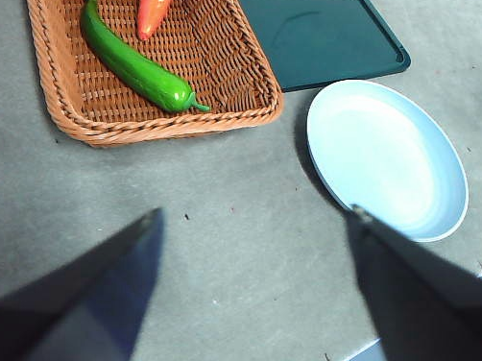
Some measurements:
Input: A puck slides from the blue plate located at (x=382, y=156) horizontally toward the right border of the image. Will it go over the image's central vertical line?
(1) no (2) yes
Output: 1
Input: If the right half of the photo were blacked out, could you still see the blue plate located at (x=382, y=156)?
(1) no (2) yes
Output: 1
